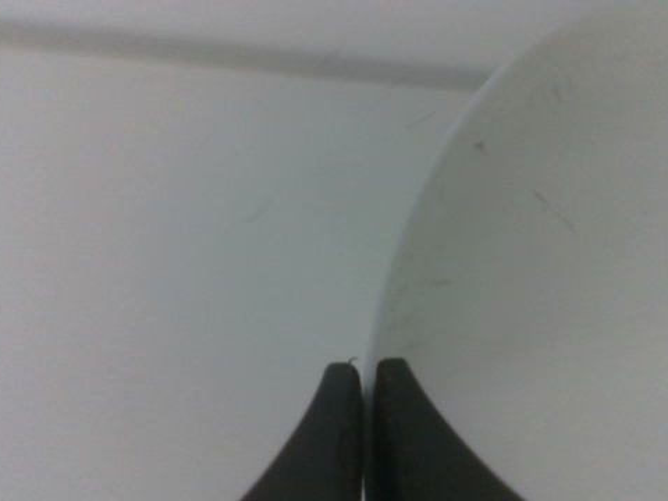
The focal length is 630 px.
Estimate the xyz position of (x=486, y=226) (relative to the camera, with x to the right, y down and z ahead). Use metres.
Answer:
(0.041, -0.007, 0.169)

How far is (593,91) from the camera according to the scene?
17.0 centimetres

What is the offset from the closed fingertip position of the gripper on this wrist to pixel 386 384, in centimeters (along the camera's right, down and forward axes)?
(0.2, -0.9, -1.4)

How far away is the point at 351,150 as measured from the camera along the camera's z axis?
0.741ft

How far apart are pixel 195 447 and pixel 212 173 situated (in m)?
0.092

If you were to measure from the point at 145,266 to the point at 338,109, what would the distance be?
0.087 meters

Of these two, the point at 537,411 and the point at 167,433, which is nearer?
the point at 537,411

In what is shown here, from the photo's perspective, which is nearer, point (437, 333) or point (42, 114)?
point (437, 333)

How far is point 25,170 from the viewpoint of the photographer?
8.32 inches

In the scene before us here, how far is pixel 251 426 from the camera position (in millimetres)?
213

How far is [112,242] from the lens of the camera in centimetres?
21.3

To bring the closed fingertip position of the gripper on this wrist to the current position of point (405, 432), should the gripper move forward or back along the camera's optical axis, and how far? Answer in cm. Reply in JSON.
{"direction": "back", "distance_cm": 3.0}

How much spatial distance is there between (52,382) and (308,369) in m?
0.083

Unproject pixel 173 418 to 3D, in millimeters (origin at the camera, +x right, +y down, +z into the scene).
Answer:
(-53, 55, 210)

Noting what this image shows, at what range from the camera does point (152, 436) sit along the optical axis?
0.684ft

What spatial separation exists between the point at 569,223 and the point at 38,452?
0.177 meters

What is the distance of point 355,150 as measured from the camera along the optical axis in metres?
0.226

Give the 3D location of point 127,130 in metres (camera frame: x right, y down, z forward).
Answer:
(-0.070, -0.041, 0.216)

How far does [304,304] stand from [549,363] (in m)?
0.084

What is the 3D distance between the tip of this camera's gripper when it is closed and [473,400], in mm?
59

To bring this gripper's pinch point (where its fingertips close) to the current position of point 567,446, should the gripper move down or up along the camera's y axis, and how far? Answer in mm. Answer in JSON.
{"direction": "down", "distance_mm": 23}

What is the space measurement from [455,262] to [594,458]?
0.226 ft

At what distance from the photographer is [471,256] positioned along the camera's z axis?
168 mm

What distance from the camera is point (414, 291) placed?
0.165 metres

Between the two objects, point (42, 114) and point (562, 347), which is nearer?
point (562, 347)
